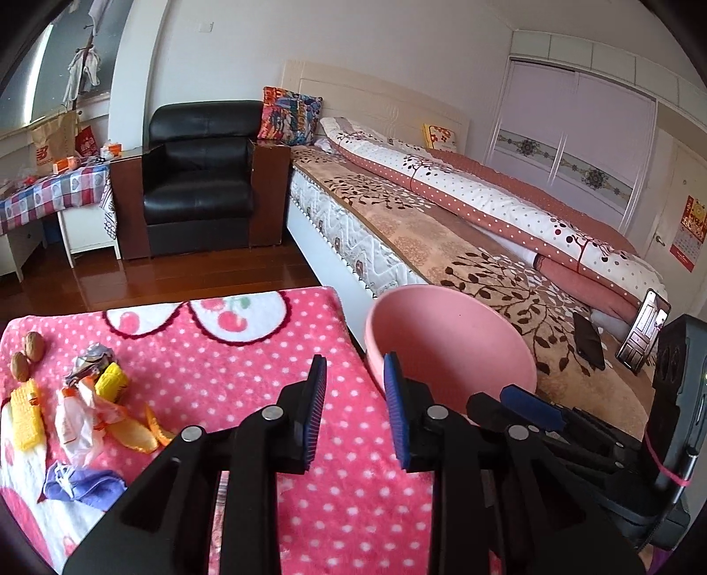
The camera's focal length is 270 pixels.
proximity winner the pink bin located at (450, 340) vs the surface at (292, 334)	surface at (292, 334)
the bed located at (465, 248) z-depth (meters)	0.573
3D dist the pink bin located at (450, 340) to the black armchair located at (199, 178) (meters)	1.362
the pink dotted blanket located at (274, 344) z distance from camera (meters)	0.278
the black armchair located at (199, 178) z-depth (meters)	1.141
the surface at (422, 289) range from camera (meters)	0.373
